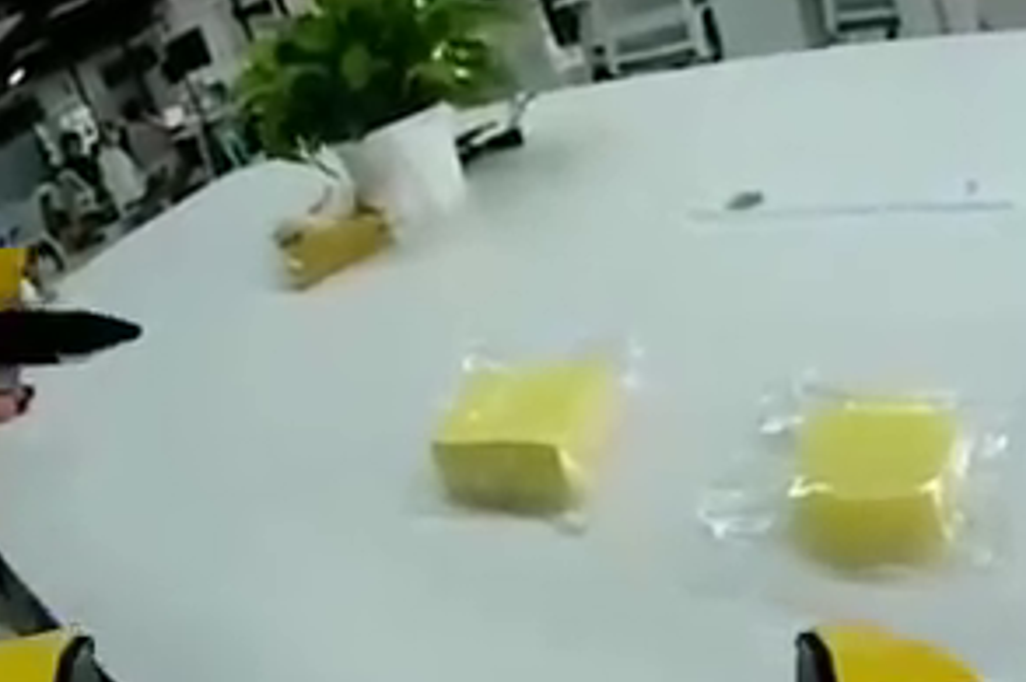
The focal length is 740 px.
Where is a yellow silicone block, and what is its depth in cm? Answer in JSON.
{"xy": [520, 445], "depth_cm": 38.3}
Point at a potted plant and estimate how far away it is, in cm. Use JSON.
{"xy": [362, 78], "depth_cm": 75.7}
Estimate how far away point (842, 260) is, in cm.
48.1
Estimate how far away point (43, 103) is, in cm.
540.7
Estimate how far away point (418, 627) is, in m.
0.343
